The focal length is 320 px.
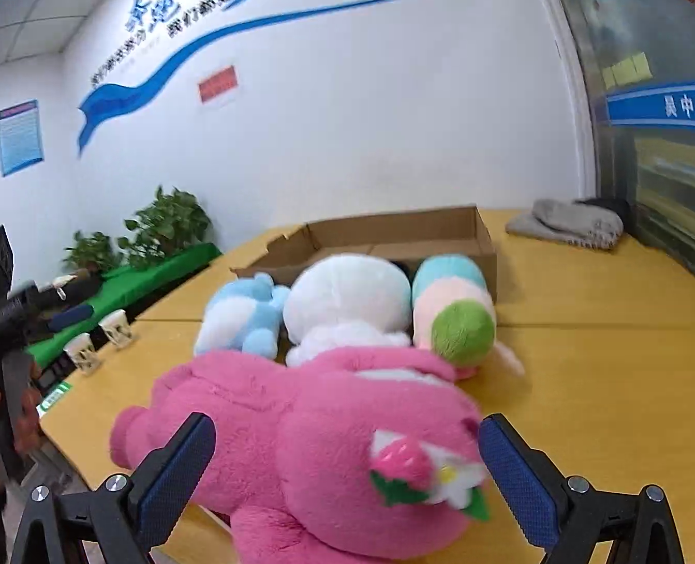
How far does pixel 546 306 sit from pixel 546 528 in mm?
443

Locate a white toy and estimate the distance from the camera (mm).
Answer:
(346, 297), 347 mm

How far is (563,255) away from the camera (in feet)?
1.902

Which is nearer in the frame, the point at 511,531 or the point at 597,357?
the point at 511,531

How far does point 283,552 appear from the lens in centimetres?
12.3

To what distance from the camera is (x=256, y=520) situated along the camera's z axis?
0.460 feet

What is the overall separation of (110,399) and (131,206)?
1.731 m

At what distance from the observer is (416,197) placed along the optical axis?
3.713 feet

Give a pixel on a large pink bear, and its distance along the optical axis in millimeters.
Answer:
(330,457), 134 millimeters

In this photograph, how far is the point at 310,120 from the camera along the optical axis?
113.6 centimetres

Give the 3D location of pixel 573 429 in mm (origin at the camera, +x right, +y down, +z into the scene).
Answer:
(210, 128, 216)

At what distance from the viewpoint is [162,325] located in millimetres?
642

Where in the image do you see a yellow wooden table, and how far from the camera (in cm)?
[610,369], 26.4 cm

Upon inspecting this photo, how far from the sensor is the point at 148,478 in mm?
61

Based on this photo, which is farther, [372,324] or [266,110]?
[266,110]

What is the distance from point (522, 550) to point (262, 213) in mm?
1427

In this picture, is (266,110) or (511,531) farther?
(266,110)

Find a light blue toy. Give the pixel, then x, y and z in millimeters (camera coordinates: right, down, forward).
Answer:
(242, 318), at (-139, 46, 408)

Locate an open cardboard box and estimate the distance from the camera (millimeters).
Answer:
(393,235), 795 millimeters

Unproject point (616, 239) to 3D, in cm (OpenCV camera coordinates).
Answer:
(66.1, -13.3, 57.9)

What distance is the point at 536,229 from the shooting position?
0.700 m

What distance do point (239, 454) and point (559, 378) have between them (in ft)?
1.049
